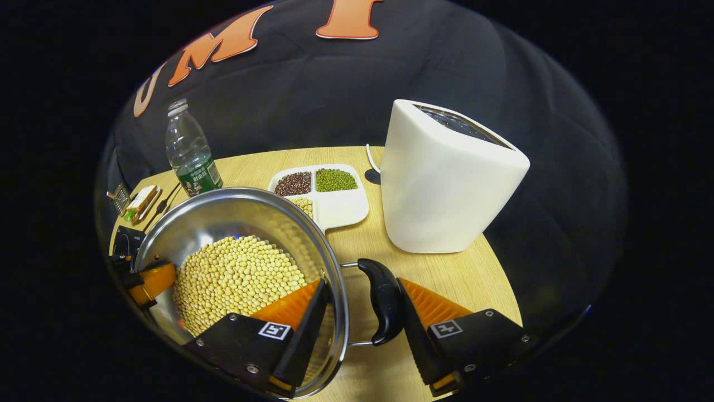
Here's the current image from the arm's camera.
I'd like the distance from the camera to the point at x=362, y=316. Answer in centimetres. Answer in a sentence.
Relative to the camera, the point at x=362, y=316 sits at a depth of 14.8 centimetres.
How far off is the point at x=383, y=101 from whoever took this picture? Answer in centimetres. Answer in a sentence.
The distance from the camera to the point at x=383, y=101 is 36.6 centimetres.
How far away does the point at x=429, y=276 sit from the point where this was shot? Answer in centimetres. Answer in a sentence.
From the lens, the point at x=429, y=276 is about 17.7 centimetres away.
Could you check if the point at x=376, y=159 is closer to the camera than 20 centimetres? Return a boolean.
False
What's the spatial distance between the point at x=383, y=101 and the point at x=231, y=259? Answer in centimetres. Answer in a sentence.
The distance from the point at x=383, y=101 to the point at x=231, y=259 is 47.8 centimetres.
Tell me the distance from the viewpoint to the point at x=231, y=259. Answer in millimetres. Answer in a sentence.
Seen from the camera, the point at x=231, y=259 lies at a depth of 172 millimetres.
